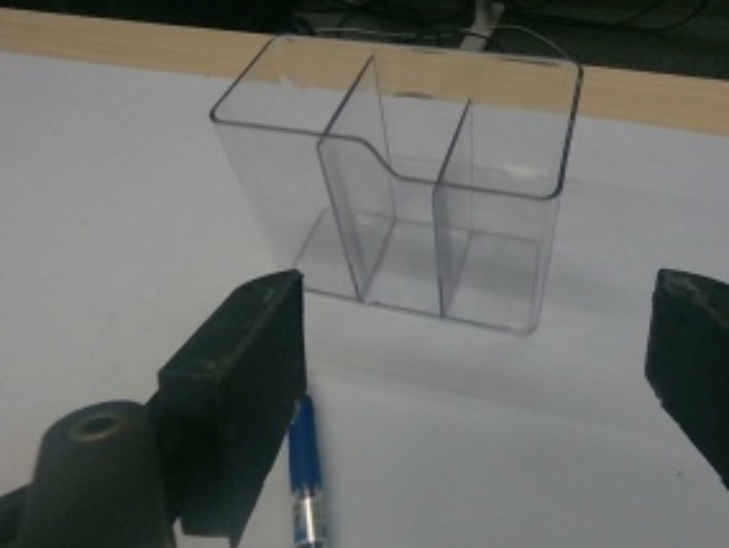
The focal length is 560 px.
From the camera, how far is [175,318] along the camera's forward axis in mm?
282

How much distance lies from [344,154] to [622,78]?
0.301 metres

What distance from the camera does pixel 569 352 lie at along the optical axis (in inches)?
9.37

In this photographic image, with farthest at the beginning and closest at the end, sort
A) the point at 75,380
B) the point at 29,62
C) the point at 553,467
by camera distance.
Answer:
the point at 29,62
the point at 75,380
the point at 553,467

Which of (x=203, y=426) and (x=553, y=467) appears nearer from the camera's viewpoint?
(x=203, y=426)

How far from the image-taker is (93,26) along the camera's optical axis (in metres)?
0.540

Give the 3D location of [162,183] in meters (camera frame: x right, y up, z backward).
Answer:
(-0.121, 0.055, -0.351)

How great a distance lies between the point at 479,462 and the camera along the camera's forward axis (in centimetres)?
21.5

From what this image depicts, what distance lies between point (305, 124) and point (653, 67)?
1.493m

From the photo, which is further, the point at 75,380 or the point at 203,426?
the point at 75,380

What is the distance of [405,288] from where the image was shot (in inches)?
9.78

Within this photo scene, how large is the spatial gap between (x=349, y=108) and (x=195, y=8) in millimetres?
1615

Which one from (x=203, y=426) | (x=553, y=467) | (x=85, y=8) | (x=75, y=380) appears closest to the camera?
(x=203, y=426)

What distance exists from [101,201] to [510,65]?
0.256 metres

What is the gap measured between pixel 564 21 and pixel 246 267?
1.659 meters

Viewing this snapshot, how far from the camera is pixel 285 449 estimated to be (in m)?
0.232

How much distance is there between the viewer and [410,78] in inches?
9.00

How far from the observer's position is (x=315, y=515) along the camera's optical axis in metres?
0.207

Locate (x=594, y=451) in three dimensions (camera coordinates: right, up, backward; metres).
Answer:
(0.090, -0.070, -0.209)

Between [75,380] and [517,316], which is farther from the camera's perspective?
[75,380]

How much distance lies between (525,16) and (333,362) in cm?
171.4

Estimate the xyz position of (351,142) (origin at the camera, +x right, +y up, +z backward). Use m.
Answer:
(-0.004, 0.044, -0.188)

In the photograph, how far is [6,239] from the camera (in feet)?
1.109
